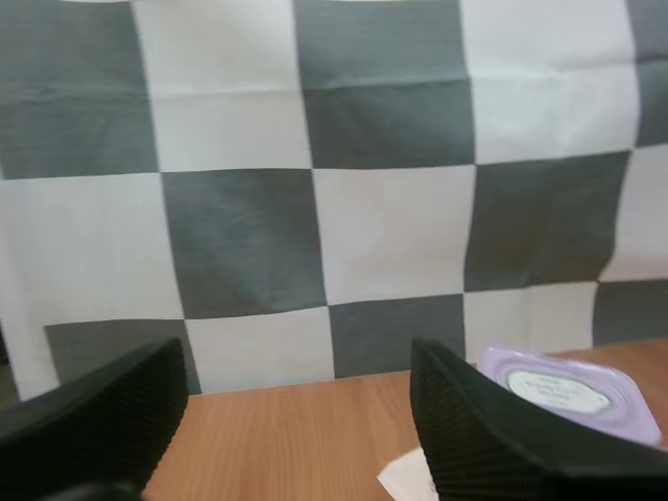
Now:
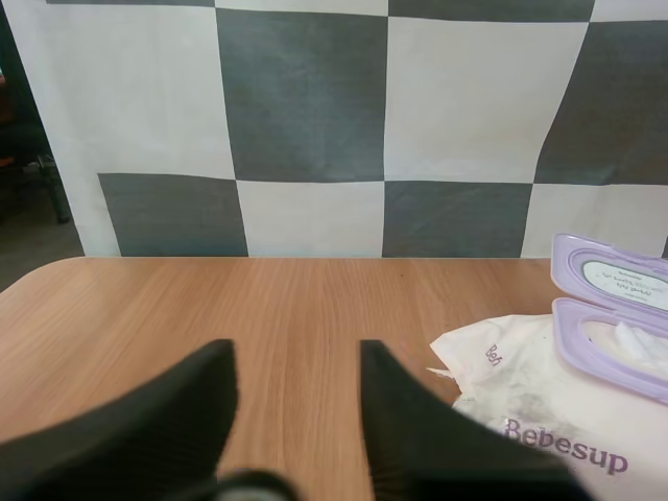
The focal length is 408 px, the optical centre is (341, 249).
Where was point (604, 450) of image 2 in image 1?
out of view
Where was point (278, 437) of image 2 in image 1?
out of view
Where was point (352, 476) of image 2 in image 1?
out of view
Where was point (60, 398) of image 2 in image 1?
out of view
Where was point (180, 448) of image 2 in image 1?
on the gripper
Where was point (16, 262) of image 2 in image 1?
out of view
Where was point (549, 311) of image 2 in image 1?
hidden
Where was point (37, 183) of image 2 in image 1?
out of view
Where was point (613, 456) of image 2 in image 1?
out of view
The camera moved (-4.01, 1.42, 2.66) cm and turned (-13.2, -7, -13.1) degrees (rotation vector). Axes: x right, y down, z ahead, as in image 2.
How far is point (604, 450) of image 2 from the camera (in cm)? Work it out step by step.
Match in image 1: out of view, so can't triangulate
Estimated depth: about 18.4 cm
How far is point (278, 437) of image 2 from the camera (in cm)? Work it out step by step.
Match in image 1: out of view, so can't triangulate
Estimated depth: about 26.0 cm
